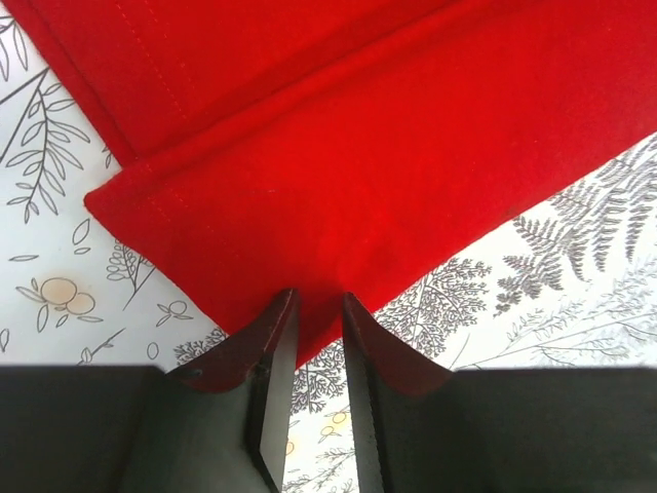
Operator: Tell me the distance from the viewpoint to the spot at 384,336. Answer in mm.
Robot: 98 millimetres
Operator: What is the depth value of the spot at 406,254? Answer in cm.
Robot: 15.8 centimetres
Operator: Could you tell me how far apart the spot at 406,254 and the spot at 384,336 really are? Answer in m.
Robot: 0.065 metres
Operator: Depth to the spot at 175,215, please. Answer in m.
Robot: 0.125 metres
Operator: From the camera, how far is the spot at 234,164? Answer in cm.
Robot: 12.4 centimetres
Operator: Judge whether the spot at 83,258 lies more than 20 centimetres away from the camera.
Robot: No
